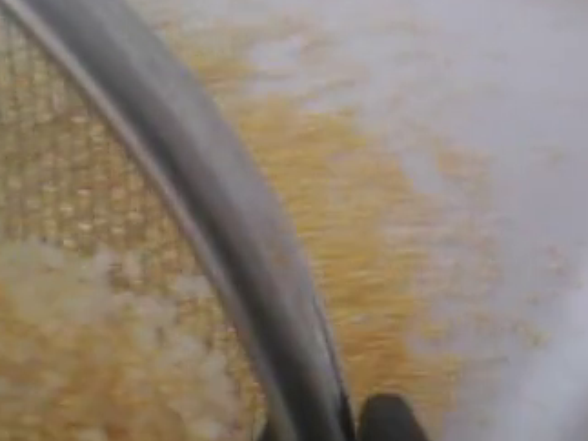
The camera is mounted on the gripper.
<question>How far apart are point column 512, row 363 and point column 355, row 328 in real space, point to point in millimeters? Roughly is fine. Number only.</question>
<answer>35</answer>
<question>distance from camera to point column 299, row 420 in millimeters? Roughly is fine. Number only.</question>
<answer>100</answer>
<question>Estimate the distance between the camera and point column 574, row 128. [millimeters] Roughly is fine. Number only.</question>
<answer>186</answer>
<question>How much distance separates the camera from point column 385, row 381 in millimeters? Roughly is fine. Number only.</question>
<answer>200</answer>
<question>How far away from the viewer does point column 355, row 328 sit in millimeters? Roughly is fine. Number only.</question>
<answer>199</answer>
<question>distance camera point column 577, row 290
[millimeters] Roughly is fine. Number only.</question>
<answer>190</answer>
<question>Tell me the distance from the viewpoint to point column 557, row 55. [millimeters] Roughly is fine. Number only.</question>
<answer>185</answer>
